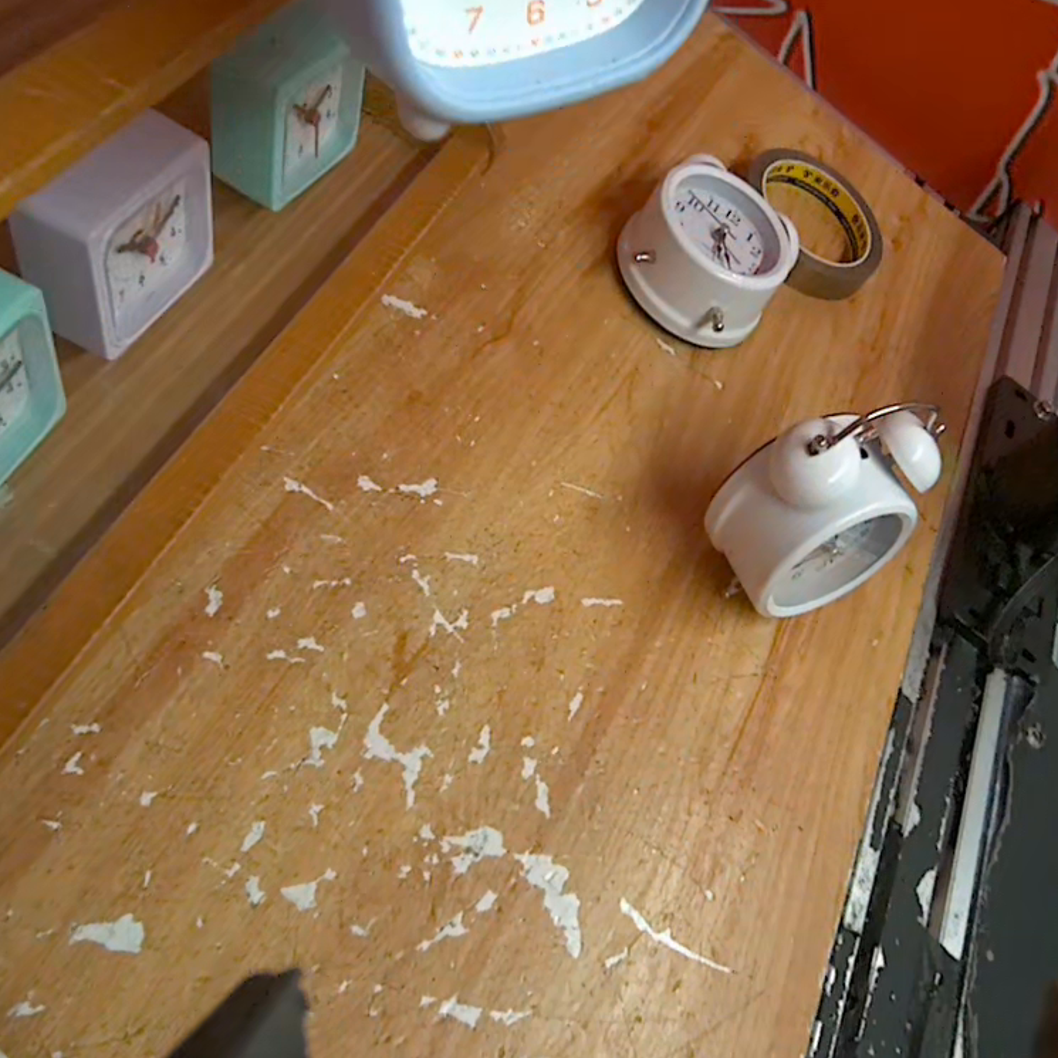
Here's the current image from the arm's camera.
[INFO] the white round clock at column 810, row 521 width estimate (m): 0.102
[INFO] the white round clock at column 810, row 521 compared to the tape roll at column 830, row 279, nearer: white round clock
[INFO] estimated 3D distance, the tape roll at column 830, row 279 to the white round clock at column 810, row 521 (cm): 23.4
